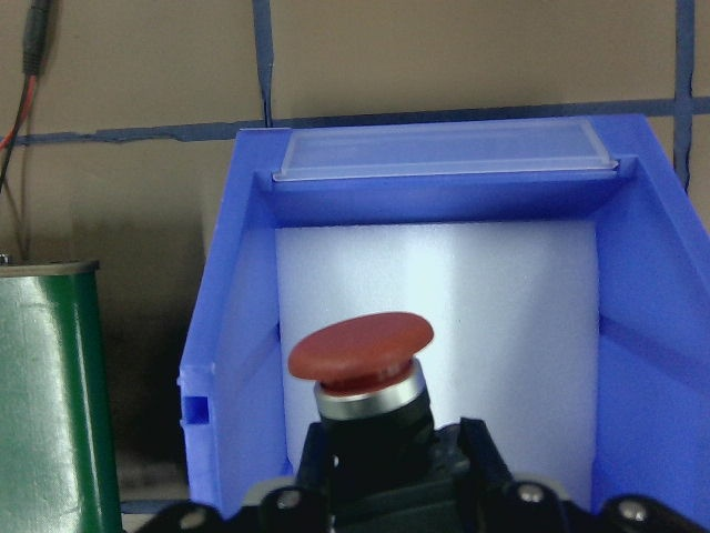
Q: What distance separates the spot at pixel (609, 157) from the camera? Reply in plain English.
A: Depth: 9.2 inches.
Q: The spot at pixel (138, 258) is how far from the camera? Reply in plain English.
A: Somewhere near 12.5 inches.
Q: The spot at pixel (689, 425) further away than the spot at pixel (364, 19)? (Y/N)
A: N
Q: I need to know: is the spot at pixel (276, 114) over 6 inches from the camera? (Y/N)
A: Y
Q: Let me know the depth of the spot at pixel (447, 132). Reply in plain English.
A: It's 9.9 inches away.
Q: What distance is there between the spot at pixel (447, 132) and the spot at pixel (138, 258)? Reply in plain English.
A: Close to 7.9 inches.
Q: Estimate depth: the spot at pixel (421, 223). Reply in plain English.
A: 10.9 inches.
Q: how far apart the spot at pixel (609, 157) and the spot at pixel (276, 114)
Reply in plain English.
A: Roughly 7.1 inches in a straight line.
